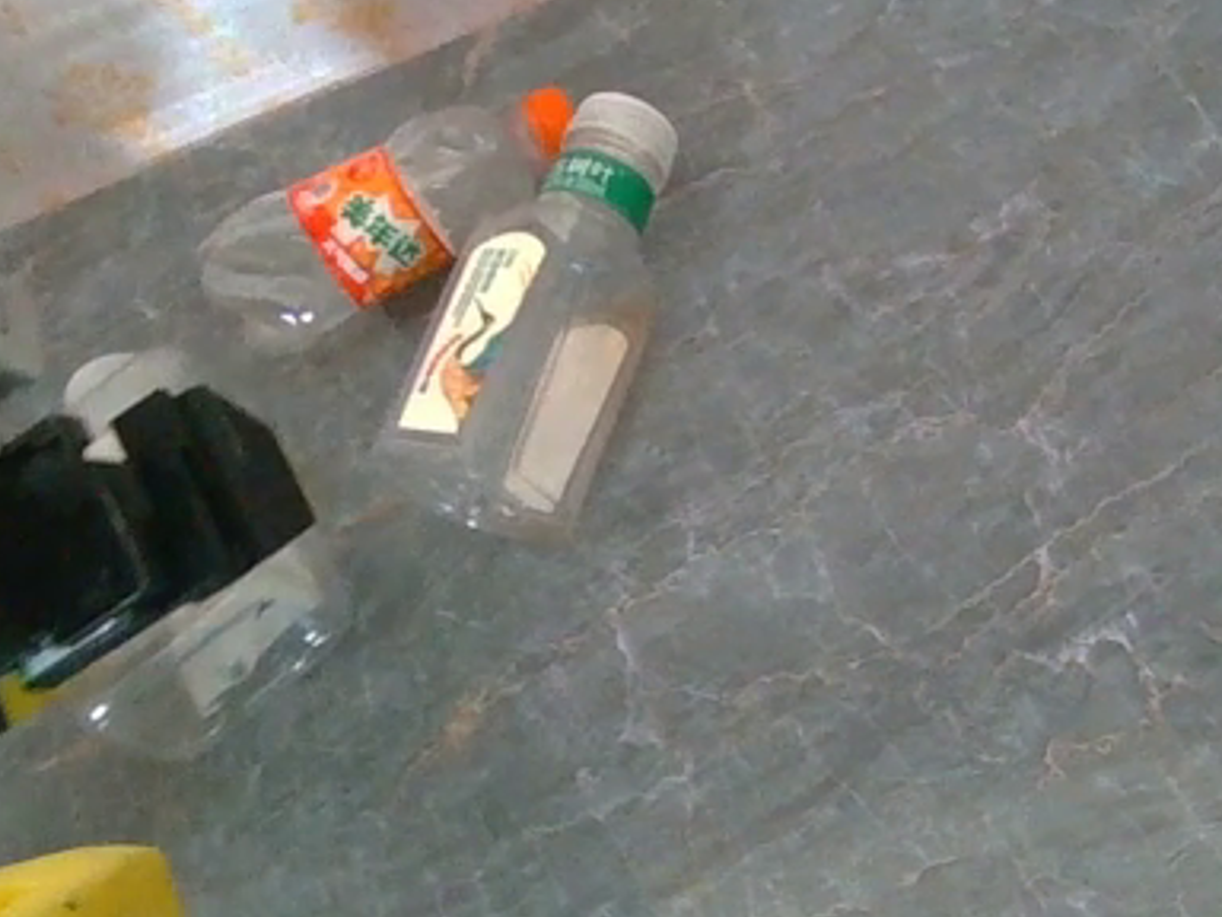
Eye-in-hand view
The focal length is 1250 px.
- longest dimension the white-capped bottle seen at (x=504, y=415)
Measure in cm. Number only.
= 16.5
- Work out how far the orange cap seen at (x=545, y=109) is from the camera's viewpoint. Measure in cm. Number only.
= 49.2
- Am I right that the white-capped bottle seen at (x=504, y=415) is wider than 10cm? Reply YES or NO.
= NO
